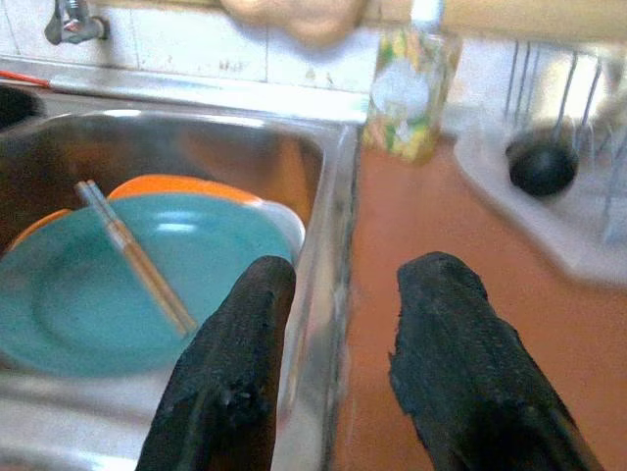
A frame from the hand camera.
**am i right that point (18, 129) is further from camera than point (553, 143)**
yes

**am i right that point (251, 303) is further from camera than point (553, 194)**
no

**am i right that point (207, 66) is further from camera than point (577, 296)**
yes

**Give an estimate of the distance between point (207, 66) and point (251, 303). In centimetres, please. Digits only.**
56.1

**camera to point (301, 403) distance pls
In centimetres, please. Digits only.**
16.8

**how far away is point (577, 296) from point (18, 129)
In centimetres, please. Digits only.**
56.7

